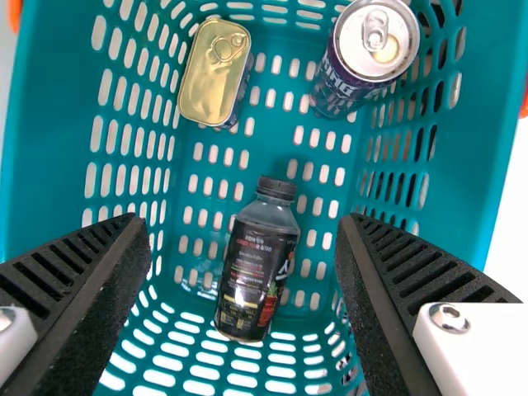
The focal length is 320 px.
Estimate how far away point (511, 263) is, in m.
0.223
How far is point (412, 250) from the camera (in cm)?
9.4
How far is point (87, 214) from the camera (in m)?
0.234
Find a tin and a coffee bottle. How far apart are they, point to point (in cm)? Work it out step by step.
Tin: pixel (216, 73), depth ≈ 31.1 cm
Coffee bottle: pixel (254, 276), depth ≈ 30.3 cm
Gap across the image ≈ 19.8 cm
Depth gap = 31.1 − 30.3 = 0.8 cm
Total distance = √(gap across the image² + depth gap²) = √(19.8² + 0.8²) = 19.8 cm
